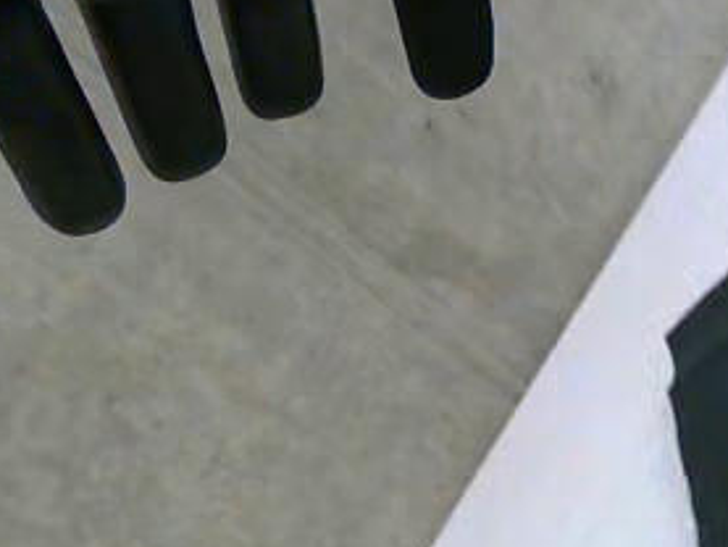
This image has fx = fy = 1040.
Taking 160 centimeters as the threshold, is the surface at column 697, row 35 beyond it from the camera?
No
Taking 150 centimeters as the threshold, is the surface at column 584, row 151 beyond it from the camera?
No
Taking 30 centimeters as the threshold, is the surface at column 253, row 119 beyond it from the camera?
Yes
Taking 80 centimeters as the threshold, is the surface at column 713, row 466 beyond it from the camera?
No
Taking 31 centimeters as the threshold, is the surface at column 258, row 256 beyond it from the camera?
Yes
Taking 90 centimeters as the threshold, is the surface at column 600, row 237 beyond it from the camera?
No
